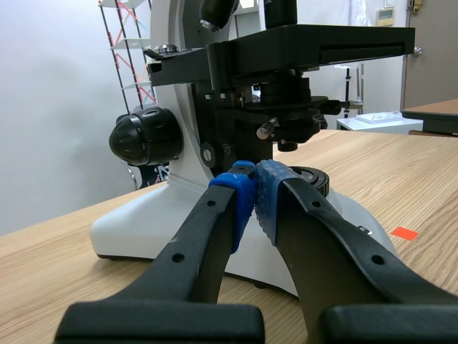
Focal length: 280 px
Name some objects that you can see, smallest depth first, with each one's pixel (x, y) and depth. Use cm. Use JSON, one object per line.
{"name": "white and black microscope", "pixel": [222, 102], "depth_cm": 22.6}
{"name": "orange tape square", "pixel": [401, 232], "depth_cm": 28.5}
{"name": "brown wooden table", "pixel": [407, 181], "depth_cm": 40.2}
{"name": "brown wooden table", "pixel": [441, 118], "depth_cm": 85.4}
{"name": "white box", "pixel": [371, 118], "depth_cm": 186.3}
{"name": "grey door", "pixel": [431, 77], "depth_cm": 221.3}

